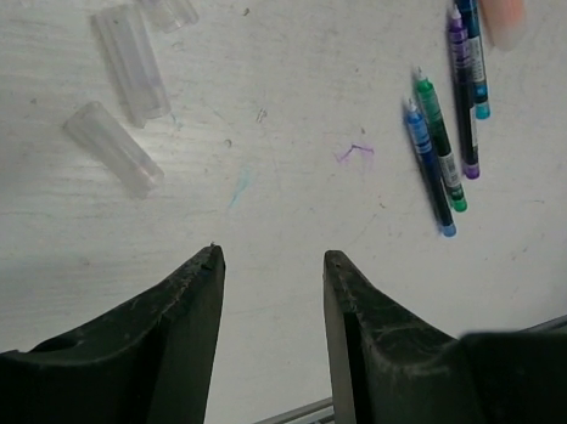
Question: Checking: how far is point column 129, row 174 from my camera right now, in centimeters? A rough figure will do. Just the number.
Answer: 19

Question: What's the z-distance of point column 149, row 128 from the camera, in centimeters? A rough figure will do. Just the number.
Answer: 19

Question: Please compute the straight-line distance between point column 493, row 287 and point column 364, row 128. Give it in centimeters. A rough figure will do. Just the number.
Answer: 26

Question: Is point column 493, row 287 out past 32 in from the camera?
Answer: no

